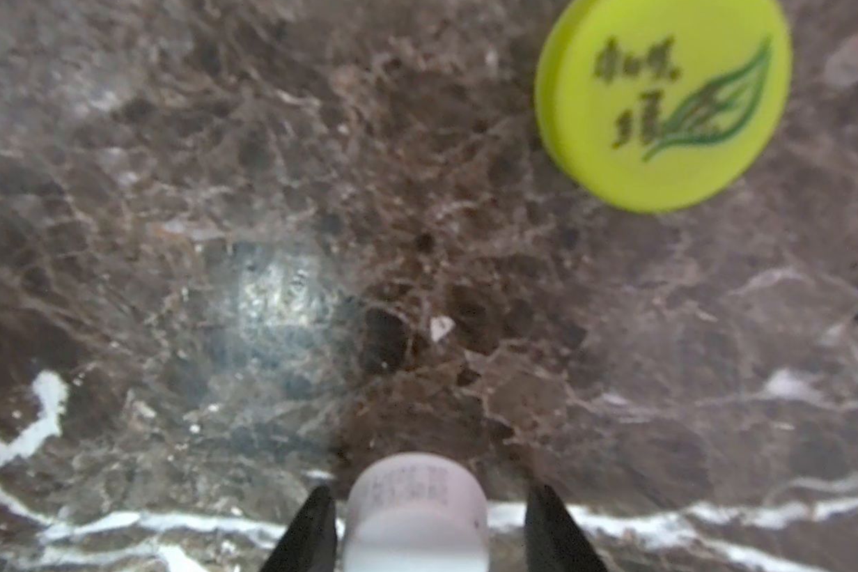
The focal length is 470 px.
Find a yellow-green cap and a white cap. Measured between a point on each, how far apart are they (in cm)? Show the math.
Yellow-green cap: at (662, 76), depth ≈ 5.9 cm
White cap: at (416, 522), depth ≈ 8.7 cm
Difference in the image plane ≈ 7.5 cm
Depth difference = 8.7 - 5.9 = 2.8 cm
Total distance = √(difference in the image plane² + depth difference²) = √(7.5² + 2.8²) = 8.0 cm
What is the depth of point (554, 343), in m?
0.087
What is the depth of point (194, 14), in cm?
6.8
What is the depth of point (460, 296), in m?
0.083
